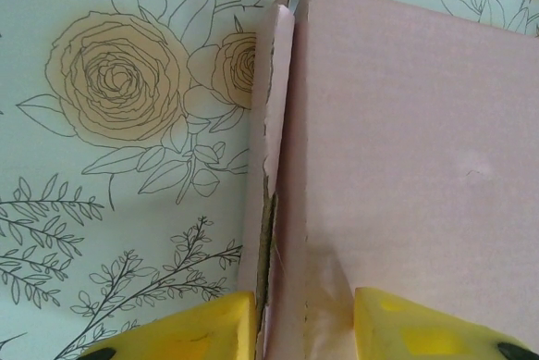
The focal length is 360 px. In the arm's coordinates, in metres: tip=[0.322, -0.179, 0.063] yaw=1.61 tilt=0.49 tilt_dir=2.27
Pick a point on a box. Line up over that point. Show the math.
Box: pixel (425, 138)
Spot straight below the gripper: (305, 307)
Error right in the image ≈ 0.045 m
Error up in the image ≈ 0.042 m
Image right, in the arm's axes = (cos(yaw), sin(yaw)) = (cos(1.61), sin(1.61)) = (-0.039, 0.999)
Image up, in the arm's axes = (-sin(yaw), cos(yaw)) = (-0.999, -0.039)
Move = error right × image right + error up × image up = 0.045 × (-0.039, 0.999) + 0.042 × (-0.999, -0.039) = (-0.044, 0.043) m
New position = tip + move = (0.322, -0.179) + (-0.044, 0.043) = (0.278, -0.136) m
Distance to move = √((-0.044)² + 0.043²) = 0.062 m
Lined up before the move (within 0.02 m)? 0.062 ≥ 0.02, so no
